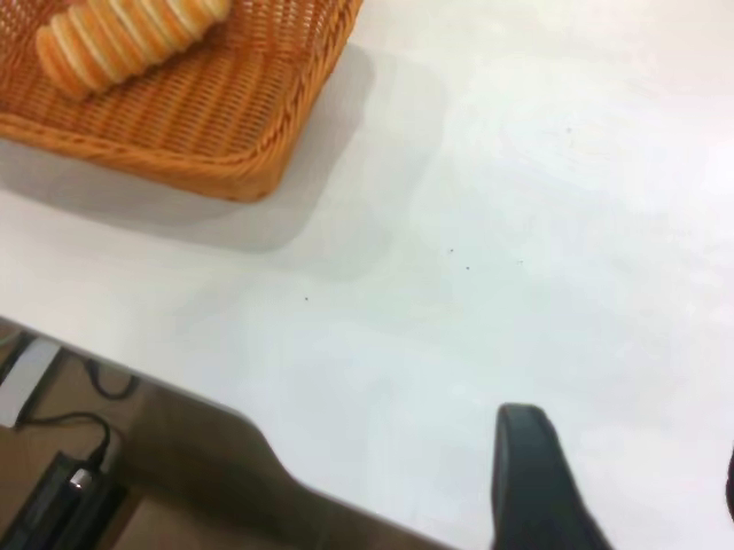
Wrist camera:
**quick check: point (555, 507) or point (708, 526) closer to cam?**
Point (555, 507).

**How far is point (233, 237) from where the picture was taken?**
47 cm.

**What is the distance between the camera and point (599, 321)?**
44 cm.

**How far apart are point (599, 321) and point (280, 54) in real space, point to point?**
30 cm.

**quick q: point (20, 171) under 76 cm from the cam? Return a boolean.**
True

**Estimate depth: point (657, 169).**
49 cm.

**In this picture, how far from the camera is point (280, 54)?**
52 cm.

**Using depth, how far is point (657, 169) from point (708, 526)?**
24 cm.

